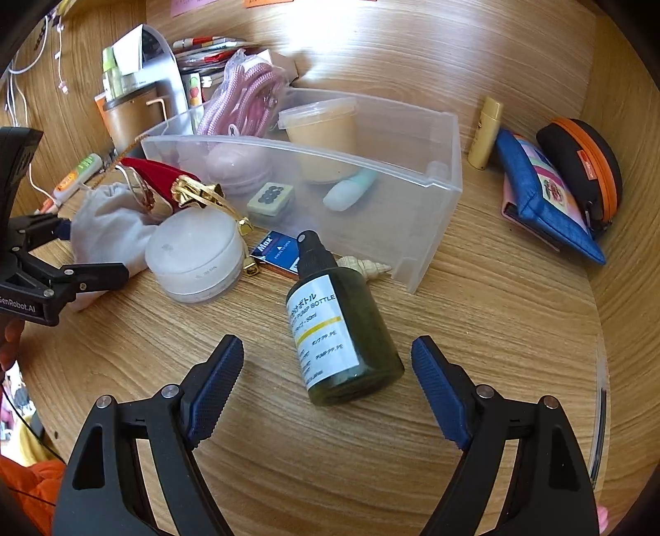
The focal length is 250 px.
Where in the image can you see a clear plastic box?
[433,181]

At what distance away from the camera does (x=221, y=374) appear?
0.281 feet

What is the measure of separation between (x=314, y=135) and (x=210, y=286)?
12.8 cm

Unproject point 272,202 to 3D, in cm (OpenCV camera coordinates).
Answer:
(-3.4, -4.6, 15.6)

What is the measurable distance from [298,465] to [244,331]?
7.8 centimetres

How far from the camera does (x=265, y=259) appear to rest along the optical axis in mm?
160

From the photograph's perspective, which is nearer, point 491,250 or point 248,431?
point 248,431

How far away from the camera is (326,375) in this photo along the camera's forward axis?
0.283 ft

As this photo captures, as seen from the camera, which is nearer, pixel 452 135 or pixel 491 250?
pixel 452 135

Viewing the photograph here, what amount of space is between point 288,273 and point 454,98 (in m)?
0.330

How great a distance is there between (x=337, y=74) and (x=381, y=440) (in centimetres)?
41.6

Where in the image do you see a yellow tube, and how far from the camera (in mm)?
(487, 132), 233 mm

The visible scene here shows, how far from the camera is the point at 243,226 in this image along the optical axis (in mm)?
155

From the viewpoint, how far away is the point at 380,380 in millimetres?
91

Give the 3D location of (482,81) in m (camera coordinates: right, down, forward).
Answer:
(0.210, -0.259, 0.218)

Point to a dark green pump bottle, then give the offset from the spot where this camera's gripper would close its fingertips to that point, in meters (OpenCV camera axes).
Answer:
(342, 330), offset (0.005, -0.015, -0.036)

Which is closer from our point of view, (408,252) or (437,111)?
(408,252)

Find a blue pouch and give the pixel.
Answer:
(544, 193)

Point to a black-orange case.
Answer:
(586,165)

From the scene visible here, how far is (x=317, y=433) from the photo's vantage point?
102mm

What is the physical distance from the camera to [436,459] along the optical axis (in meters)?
0.091

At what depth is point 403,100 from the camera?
0.289 meters

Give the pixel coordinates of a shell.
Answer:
[363,266]
